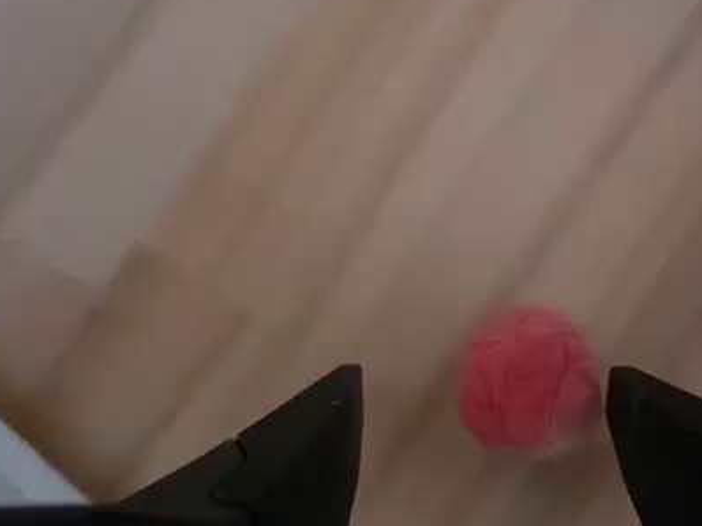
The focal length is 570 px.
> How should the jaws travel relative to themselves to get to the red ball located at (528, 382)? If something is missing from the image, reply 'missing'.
0.7 cm to the right / 0.6 cm up / 0.5 cm back.
